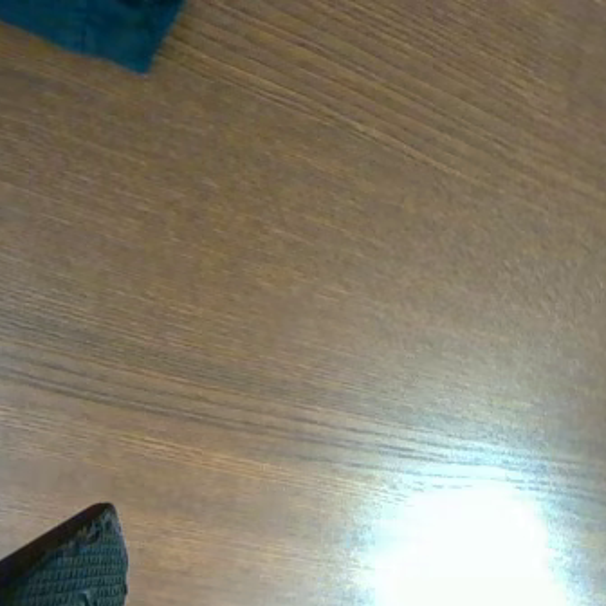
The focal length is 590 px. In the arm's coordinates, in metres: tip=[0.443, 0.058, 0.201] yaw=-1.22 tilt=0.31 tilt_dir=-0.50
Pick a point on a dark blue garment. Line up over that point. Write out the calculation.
Dark blue garment: at (112, 29)
Spot straight below the gripper: (277, 287)
Gap right in the image ≈ -0.068 m
Gap up in the image ≈ 0.115 m
Image right, in the arm's axes = (cos(yaw), sin(yaw)) = (cos(-1.22), sin(-1.22)) = (0.344, -0.939)
Image up, in the arm's axes = (-sin(yaw), cos(yaw)) = (0.939, 0.344)
Move = gap right × image right + gap up × image up = -0.068 × (0.344, -0.939) + 0.115 × (0.939, 0.344) = (0.085, 0.103) m
New position = tip + move = (0.443, 0.058) + (0.085, 0.103) = (0.528, 0.161) m
Distance to move = √(0.085² + 0.103²) = 0.134 m
Lined up already (within 0.02 m)? 0.134 ≥ 0.02, so no
